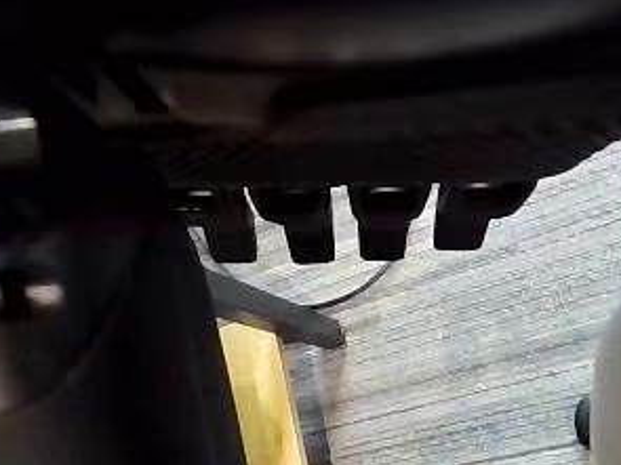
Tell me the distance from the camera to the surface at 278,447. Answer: Approximately 516 mm.
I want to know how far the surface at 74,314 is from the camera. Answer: Approximately 47 mm.
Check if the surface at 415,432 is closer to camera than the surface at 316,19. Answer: No.
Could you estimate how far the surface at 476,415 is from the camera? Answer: Approximately 557 mm.
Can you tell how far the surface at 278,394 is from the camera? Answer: Approximately 531 mm.
